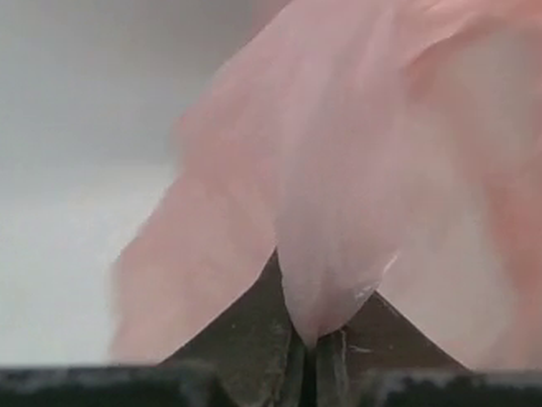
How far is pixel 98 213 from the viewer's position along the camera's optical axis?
0.38 meters

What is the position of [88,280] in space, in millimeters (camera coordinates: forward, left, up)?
(383, 95, -40)

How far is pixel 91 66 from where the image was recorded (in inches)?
14.20

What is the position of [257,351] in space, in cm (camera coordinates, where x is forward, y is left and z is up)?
(8.4, 0.1, -1.7)

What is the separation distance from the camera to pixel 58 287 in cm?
37.5

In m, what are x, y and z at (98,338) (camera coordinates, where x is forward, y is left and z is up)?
(0.392, 0.092, -0.072)

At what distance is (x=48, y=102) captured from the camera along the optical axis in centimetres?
35.4

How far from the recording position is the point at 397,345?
8.5cm

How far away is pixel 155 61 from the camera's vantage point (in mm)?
377

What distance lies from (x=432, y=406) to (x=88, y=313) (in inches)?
14.64

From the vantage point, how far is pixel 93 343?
39.1 cm

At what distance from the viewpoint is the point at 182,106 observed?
389 millimetres

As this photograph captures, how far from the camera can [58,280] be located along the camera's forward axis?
0.38 meters
